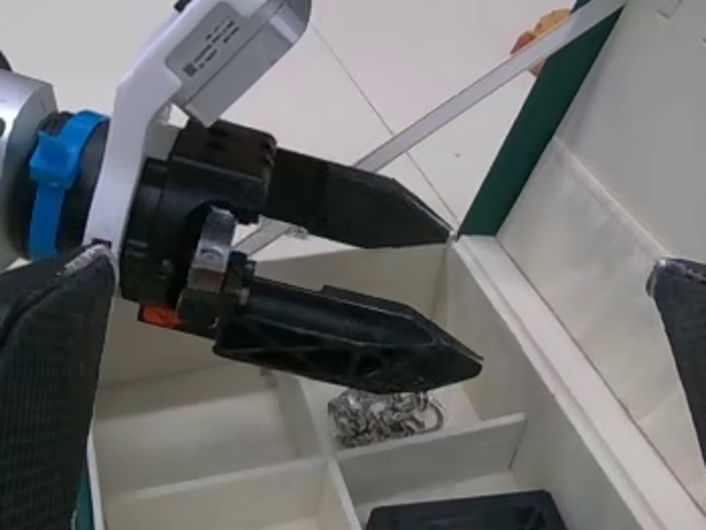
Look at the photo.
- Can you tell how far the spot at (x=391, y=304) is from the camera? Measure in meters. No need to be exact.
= 0.24
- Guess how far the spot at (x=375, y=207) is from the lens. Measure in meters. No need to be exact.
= 0.28
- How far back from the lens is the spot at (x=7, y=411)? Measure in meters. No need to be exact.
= 0.07
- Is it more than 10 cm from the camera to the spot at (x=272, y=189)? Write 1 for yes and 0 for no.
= 1
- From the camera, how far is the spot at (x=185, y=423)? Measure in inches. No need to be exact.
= 13
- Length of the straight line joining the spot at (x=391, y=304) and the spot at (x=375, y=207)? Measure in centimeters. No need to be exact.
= 5
